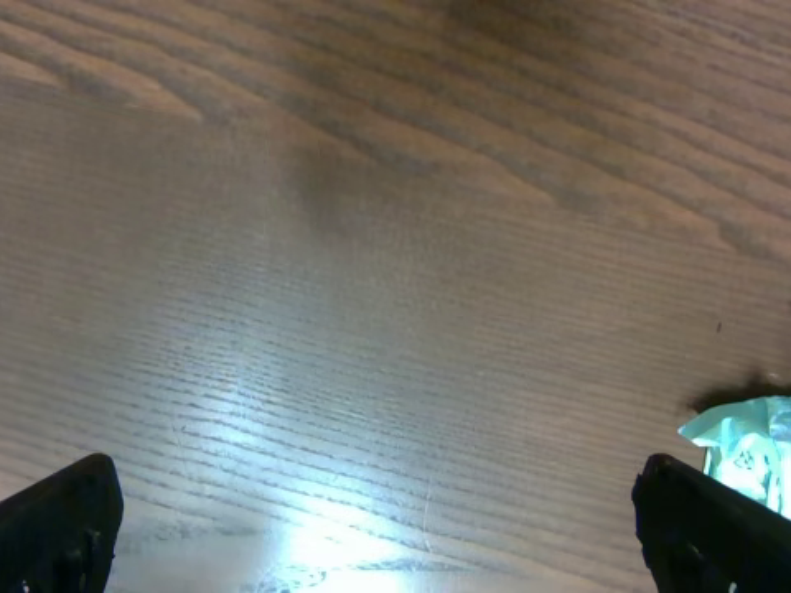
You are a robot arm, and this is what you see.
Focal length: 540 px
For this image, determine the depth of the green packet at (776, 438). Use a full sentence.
Looking through the camera, the green packet at (776, 438) is about 0.24 m away.

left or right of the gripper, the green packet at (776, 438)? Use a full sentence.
Measured against the claw, the green packet at (776, 438) lies right.

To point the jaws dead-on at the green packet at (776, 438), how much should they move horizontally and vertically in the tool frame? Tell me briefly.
The gripper should go 0.18 m right and 0.09 m down.

